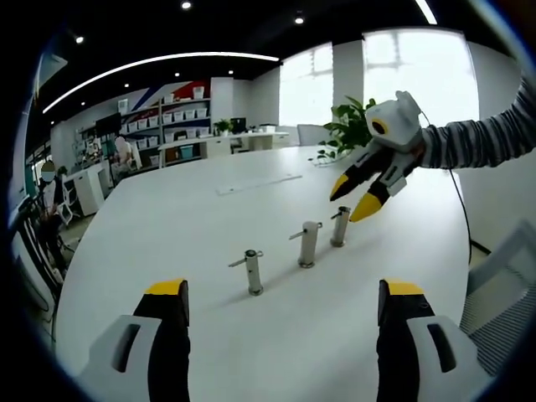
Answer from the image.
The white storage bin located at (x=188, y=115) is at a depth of 397.6cm.
